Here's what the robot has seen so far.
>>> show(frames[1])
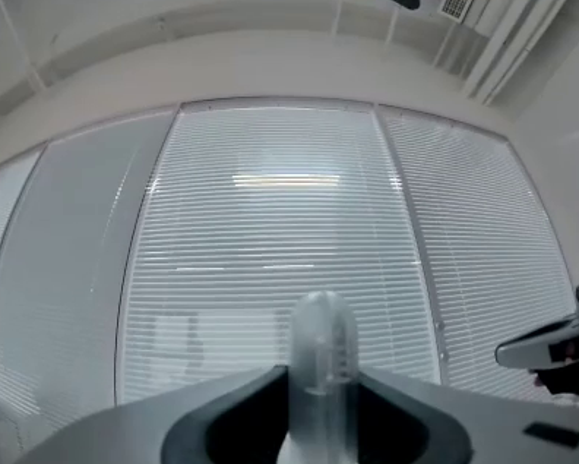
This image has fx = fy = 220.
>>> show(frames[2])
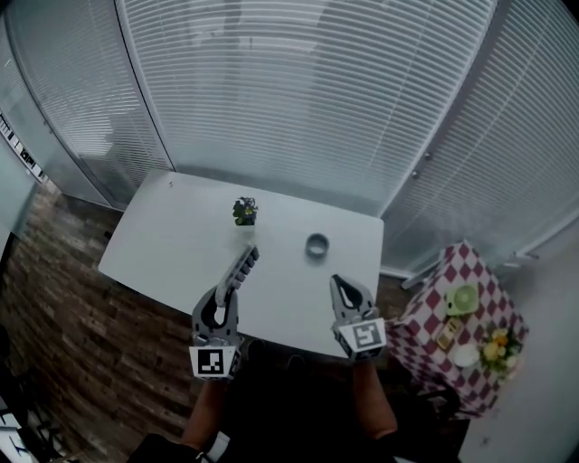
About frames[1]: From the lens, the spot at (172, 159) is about 33.7 inches away.
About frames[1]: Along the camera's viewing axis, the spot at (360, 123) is 38.9 inches out.
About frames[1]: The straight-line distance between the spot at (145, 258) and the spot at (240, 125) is 26.6 inches.
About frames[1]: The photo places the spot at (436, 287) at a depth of 25.1 inches.
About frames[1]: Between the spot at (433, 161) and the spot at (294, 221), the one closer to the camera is the spot at (294, 221).
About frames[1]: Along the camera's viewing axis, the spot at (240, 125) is 37.5 inches out.
